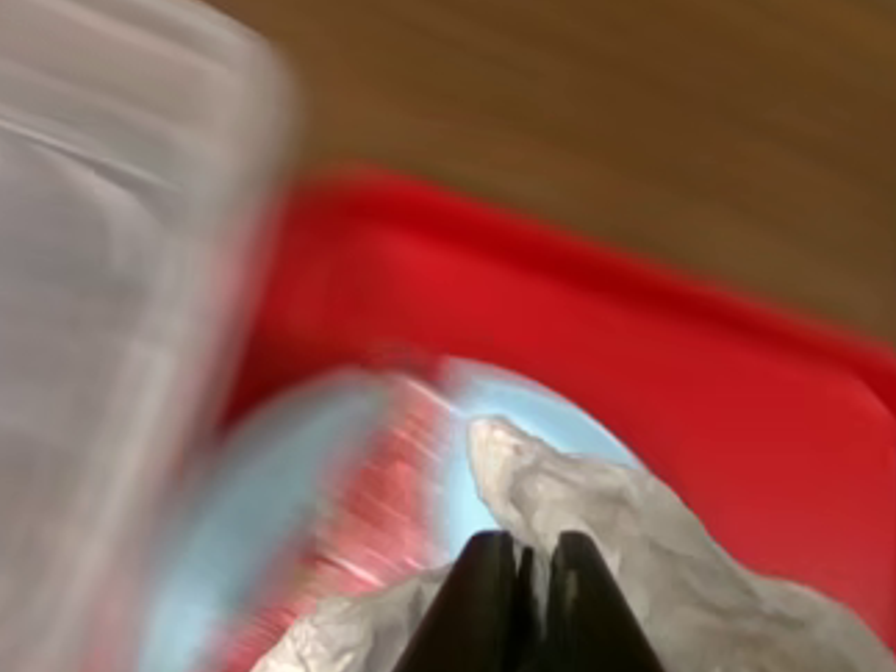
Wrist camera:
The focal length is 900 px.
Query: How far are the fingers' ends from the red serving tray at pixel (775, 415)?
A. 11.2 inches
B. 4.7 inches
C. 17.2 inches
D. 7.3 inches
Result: A. 11.2 inches
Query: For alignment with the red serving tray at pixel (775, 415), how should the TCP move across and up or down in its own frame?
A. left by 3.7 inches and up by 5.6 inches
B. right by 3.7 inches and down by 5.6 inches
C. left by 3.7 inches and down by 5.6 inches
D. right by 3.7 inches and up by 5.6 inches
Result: B. right by 3.7 inches and down by 5.6 inches
